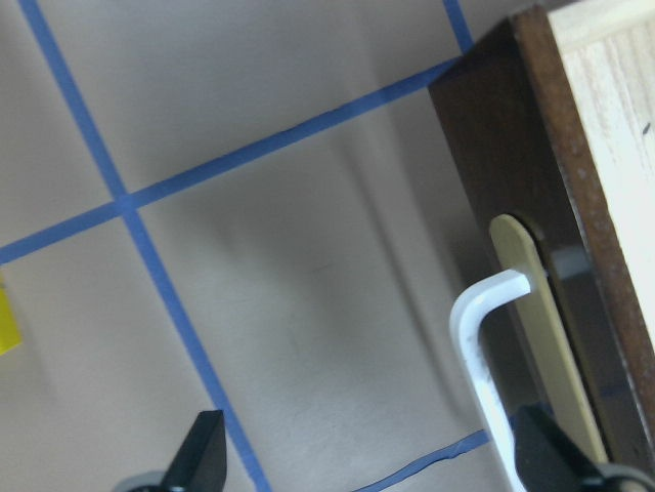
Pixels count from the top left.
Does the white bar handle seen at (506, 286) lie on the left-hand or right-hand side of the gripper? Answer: Right
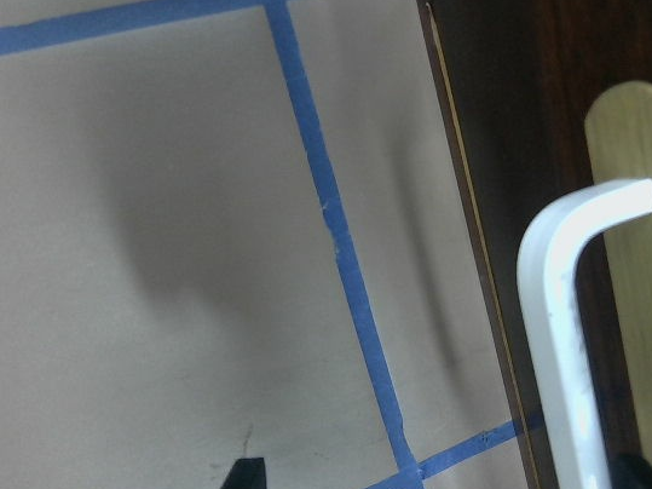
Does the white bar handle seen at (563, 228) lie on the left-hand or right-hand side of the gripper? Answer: Right
